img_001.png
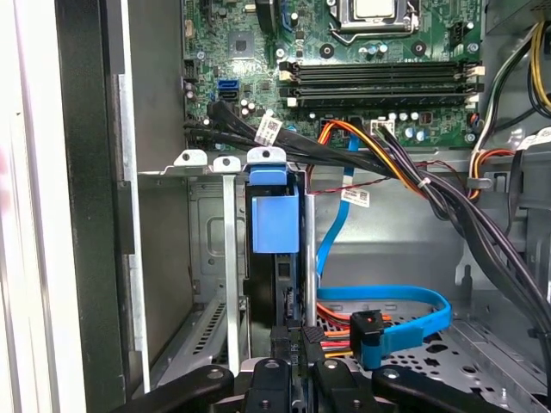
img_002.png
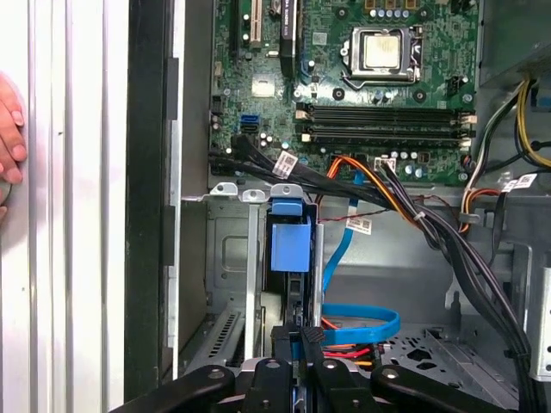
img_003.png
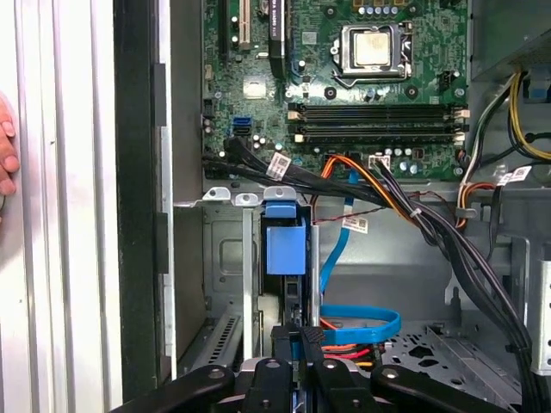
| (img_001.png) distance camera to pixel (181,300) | 268 mm. |
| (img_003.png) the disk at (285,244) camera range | 186 mm. |
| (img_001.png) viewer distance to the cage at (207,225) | 314 mm. |
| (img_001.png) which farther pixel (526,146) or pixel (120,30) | Pixel (526,146). |
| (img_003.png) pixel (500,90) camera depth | 316 mm. |
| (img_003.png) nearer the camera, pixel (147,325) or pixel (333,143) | Pixel (147,325). |
